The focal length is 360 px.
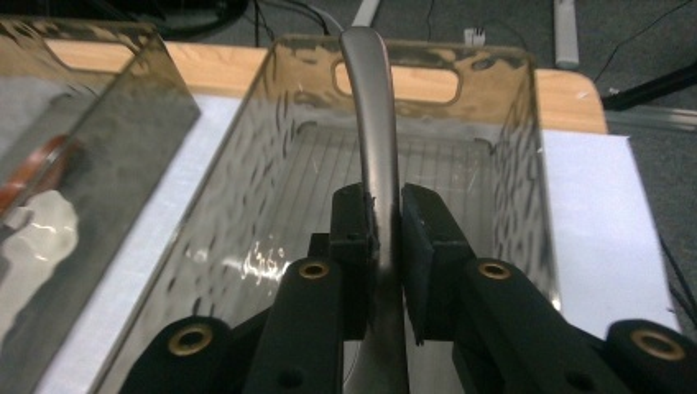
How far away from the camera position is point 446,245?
0.233 feet

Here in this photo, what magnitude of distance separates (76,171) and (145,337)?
0.370ft

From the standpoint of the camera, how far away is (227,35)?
1.462 m

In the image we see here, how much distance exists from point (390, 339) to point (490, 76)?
0.182 m

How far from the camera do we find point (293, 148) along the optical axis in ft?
0.891

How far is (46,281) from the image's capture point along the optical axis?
189 millimetres

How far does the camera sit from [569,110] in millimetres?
299

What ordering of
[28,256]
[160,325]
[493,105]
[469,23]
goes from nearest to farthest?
[160,325], [28,256], [493,105], [469,23]

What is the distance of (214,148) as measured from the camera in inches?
11.04

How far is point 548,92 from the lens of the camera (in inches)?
12.28

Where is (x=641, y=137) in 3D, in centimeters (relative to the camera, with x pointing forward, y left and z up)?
(103.2, -85.6, 17.3)

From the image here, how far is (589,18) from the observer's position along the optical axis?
4.403ft

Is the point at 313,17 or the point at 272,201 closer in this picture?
the point at 272,201

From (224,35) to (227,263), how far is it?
151.1 centimetres

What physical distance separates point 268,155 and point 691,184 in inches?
46.77

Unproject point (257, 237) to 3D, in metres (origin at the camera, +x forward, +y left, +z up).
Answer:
(0.231, 0.059, -0.026)

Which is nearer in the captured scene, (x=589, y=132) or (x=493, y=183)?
(x=493, y=183)

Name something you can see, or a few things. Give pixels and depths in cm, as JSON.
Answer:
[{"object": "metal utensil", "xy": [372, 105], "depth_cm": 9.9}]
